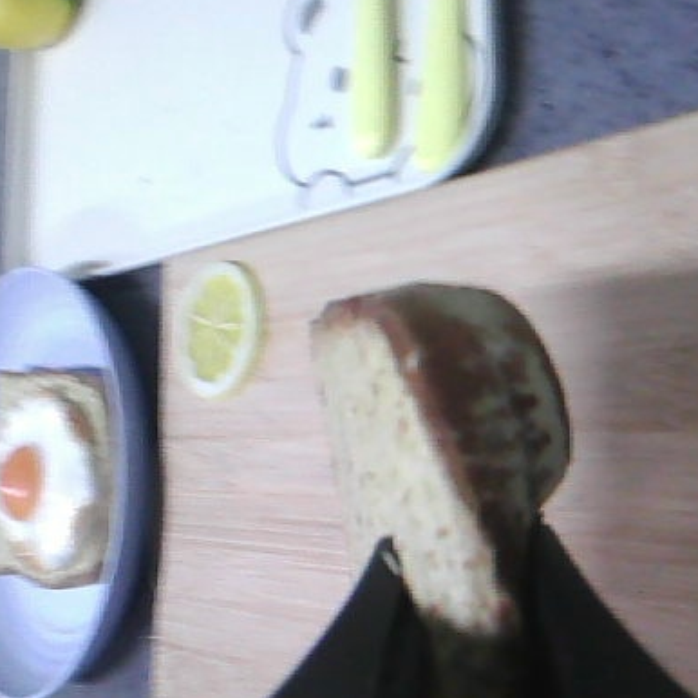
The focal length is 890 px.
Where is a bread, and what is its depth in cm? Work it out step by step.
Location: (49, 411)
Edge pixels: (43, 584), (54, 371)
Size in pixels = √((54 − 43)² + (584 − 371)²) = 213 px
Physical size ≈ 10.7 cm
Depth = focal length × physical size ÷ size in pixels = 890 × 10.7 ÷ 213 = 44.7 cm
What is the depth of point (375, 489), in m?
0.120
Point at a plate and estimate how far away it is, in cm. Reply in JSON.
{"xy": [20, 637], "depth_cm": 49.4}
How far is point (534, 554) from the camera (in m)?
0.104
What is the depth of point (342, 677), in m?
0.080
